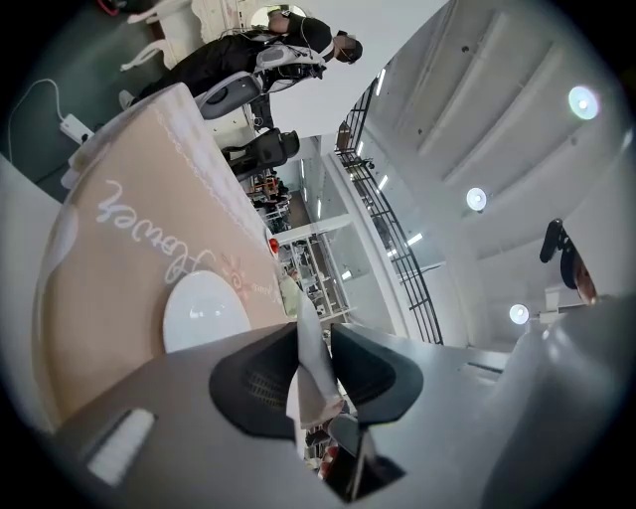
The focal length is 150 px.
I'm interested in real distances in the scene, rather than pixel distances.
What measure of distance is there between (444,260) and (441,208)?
60.97 inches

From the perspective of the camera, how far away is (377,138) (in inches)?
172.95

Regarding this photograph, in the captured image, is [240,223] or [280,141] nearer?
[240,223]

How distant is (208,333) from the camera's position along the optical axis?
122 millimetres

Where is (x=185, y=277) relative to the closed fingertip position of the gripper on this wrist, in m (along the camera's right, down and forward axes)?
(-0.135, -0.028, 0.005)

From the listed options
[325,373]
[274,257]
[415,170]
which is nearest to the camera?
[325,373]

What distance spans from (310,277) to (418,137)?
5143 millimetres

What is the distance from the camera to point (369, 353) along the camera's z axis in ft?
0.218

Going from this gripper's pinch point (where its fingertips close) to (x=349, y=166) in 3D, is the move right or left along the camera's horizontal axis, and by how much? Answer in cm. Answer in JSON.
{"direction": "right", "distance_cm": 98.1}

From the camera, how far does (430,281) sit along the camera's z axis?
354.2 cm

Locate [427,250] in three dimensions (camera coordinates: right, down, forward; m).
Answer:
(3.403, -0.042, 4.049)

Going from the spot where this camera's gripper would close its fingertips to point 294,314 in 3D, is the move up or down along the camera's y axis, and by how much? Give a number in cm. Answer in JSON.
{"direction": "down", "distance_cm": 17.9}

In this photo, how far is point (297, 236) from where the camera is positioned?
11.168ft

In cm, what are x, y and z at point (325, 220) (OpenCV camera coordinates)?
(17.9, -75.5, 356.3)

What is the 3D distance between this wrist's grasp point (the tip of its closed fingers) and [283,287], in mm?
489

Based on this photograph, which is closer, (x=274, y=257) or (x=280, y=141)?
(x=274, y=257)

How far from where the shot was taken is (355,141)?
4.084m

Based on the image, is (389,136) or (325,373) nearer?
(325,373)

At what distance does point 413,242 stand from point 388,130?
389.0 cm

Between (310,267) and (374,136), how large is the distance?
5134mm

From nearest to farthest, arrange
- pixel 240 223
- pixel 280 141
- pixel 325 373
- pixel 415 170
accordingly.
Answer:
pixel 325 373 < pixel 240 223 < pixel 280 141 < pixel 415 170

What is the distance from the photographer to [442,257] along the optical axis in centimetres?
372.1

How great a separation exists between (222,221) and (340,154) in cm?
519.0

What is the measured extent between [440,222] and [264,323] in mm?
5018

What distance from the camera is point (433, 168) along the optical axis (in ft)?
10.997

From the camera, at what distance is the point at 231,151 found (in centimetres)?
110.4

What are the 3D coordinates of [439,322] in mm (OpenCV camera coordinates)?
(3292, 1932, 3176)
